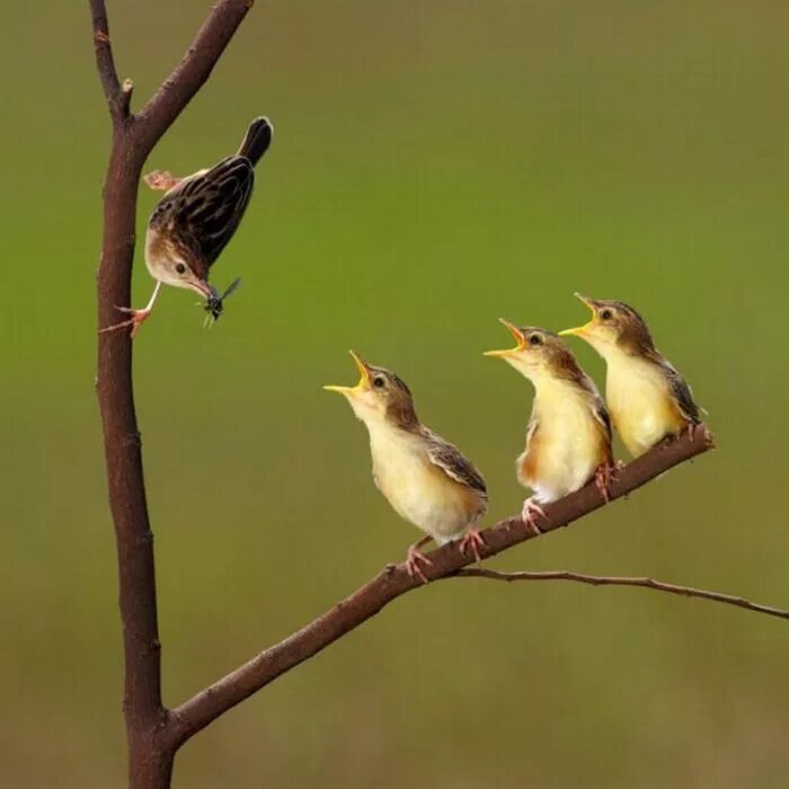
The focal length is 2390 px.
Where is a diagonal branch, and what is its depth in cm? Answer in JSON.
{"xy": [406, 583], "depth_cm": 80.4}
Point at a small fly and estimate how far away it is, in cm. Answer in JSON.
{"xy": [219, 302], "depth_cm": 80.6}
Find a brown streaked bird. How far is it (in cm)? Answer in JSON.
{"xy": [416, 466], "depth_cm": 79.2}
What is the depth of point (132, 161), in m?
0.819
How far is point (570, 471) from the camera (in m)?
0.777
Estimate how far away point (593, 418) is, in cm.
77.3
